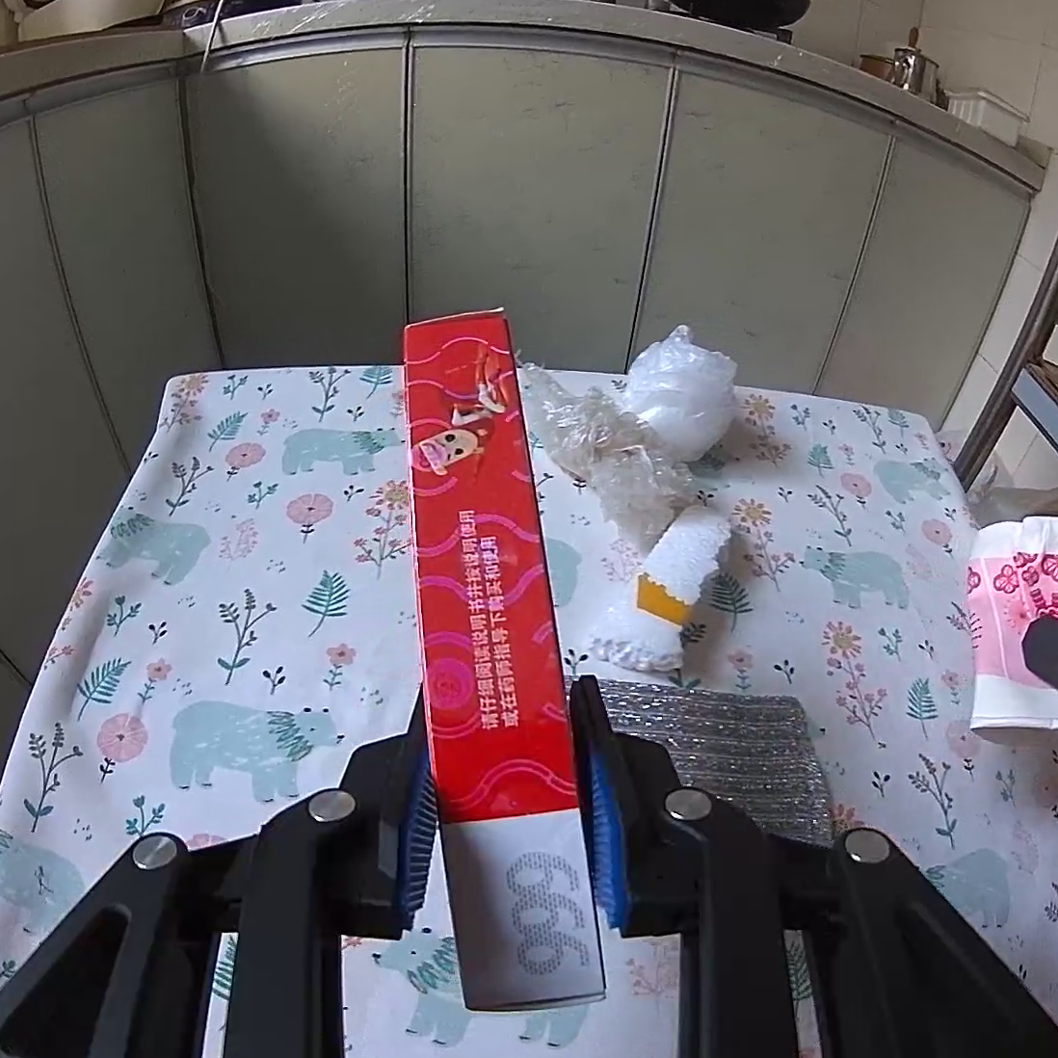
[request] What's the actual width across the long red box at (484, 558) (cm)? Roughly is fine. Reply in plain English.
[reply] The true width of the long red box at (484, 558) is 2 cm.
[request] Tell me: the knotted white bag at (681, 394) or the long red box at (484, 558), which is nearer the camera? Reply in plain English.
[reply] Of the knotted white bag at (681, 394) and the long red box at (484, 558), the shallower in depth is the long red box.
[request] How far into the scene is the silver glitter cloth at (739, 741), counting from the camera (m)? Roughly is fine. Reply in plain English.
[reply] The distance from the camera to the silver glitter cloth at (739, 741) is 0.20 m.
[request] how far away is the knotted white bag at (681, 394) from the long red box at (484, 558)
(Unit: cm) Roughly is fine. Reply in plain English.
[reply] The distance of the long red box at (484, 558) from the knotted white bag at (681, 394) is about 21 cm.
